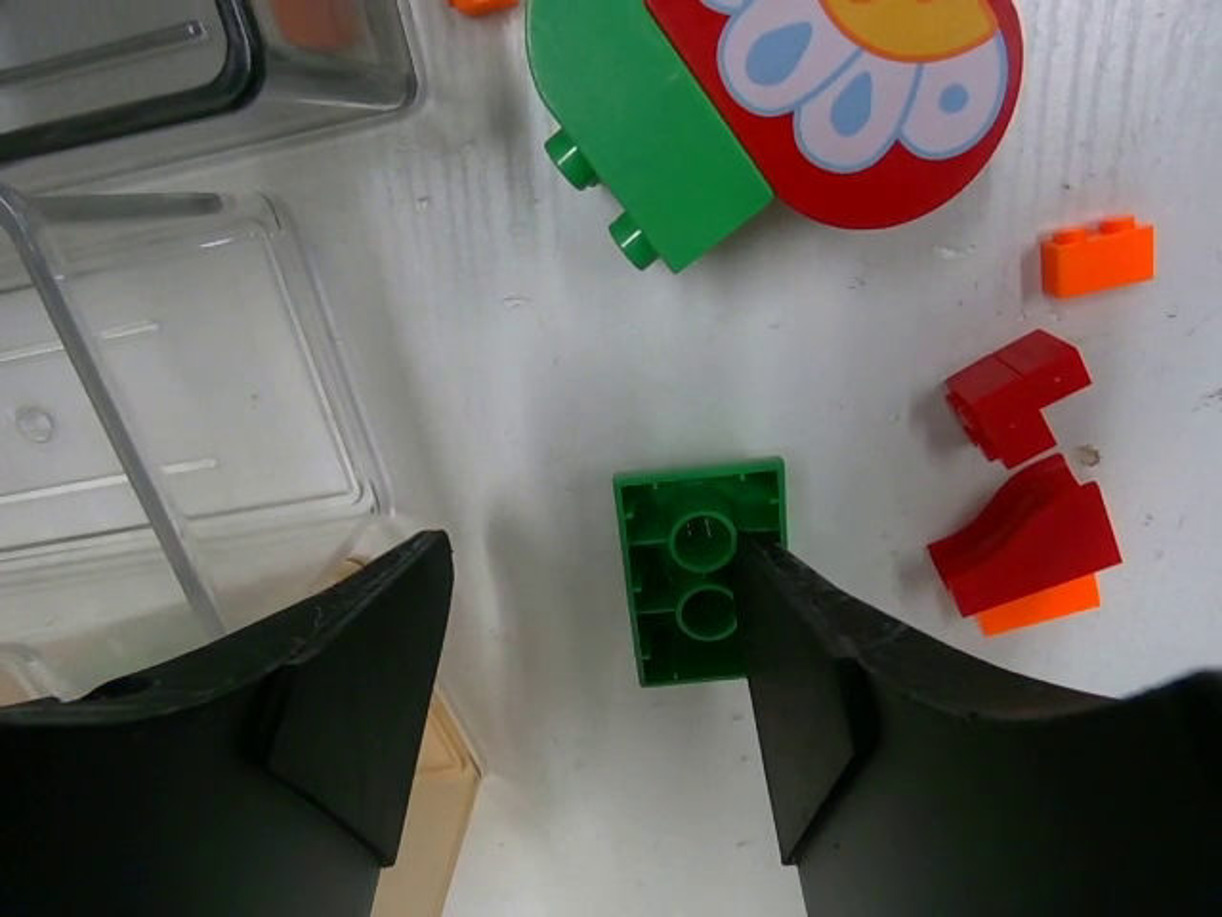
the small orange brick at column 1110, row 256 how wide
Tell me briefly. Close to 1.1 cm.
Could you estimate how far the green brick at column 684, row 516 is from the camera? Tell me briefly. About 14.7 cm.
